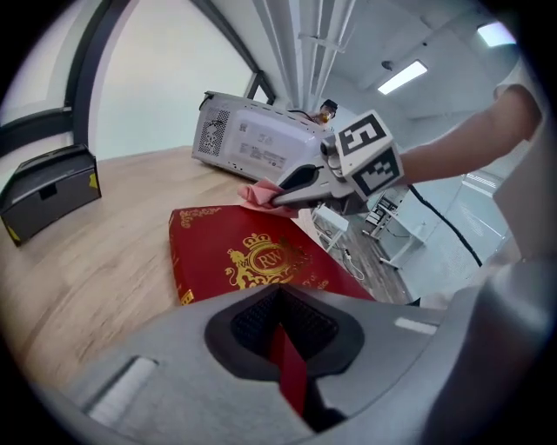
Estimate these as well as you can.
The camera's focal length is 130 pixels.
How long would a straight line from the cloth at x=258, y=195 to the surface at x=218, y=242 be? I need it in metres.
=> approx. 0.097 metres
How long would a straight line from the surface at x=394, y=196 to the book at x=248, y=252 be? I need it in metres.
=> approx. 4.594 metres
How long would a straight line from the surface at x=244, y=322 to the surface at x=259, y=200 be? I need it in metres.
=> approx. 0.166 metres
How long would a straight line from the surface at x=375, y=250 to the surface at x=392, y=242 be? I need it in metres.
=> approx. 0.661 metres
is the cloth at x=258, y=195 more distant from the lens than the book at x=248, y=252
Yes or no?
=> yes
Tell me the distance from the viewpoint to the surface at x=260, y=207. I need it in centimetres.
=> approx. 20.9 centimetres
